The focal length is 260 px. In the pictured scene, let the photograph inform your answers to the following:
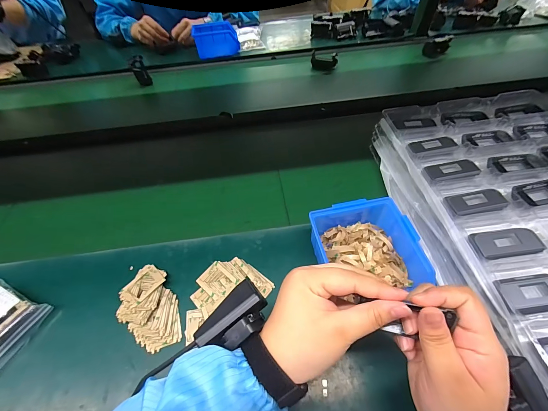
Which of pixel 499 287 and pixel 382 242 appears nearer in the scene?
pixel 499 287

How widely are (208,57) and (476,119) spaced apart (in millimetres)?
718

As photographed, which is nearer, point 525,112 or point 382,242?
point 382,242

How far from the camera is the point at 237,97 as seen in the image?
838mm

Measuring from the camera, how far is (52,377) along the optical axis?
0.32 meters

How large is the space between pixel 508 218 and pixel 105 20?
1.25 meters

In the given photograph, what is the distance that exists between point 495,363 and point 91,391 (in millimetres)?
400

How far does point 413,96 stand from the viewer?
2.102ft

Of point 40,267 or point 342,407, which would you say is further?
point 40,267

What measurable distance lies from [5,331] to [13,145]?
435mm

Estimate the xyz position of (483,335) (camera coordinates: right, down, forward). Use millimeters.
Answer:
(157, 97, 197)

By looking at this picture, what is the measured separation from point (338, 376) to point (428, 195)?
26.5cm

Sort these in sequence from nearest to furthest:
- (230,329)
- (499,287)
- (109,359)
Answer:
(230,329) < (499,287) < (109,359)

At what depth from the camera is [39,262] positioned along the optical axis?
411 millimetres

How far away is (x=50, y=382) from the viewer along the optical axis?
0.31m

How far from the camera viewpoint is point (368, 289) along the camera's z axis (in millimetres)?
215

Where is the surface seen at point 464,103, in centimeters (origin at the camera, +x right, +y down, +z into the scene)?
(36.0, -19.3, 49.8)

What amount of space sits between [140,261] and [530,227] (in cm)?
53.6

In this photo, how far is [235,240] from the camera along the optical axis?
1.357ft

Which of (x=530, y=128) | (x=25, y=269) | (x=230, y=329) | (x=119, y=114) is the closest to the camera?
(x=230, y=329)

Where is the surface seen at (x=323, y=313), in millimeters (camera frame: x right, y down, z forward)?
(39, 86, 209)

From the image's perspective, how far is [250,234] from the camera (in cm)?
42.0

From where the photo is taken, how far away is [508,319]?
0.27 metres
